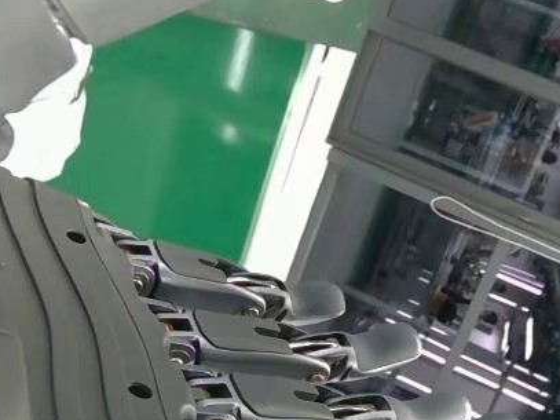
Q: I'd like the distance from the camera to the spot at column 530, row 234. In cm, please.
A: 256.1
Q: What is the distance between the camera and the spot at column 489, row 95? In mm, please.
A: 2769
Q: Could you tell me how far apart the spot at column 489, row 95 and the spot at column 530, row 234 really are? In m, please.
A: 0.714
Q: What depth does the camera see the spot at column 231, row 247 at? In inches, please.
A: 38.6
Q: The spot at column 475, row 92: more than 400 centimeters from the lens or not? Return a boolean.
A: False
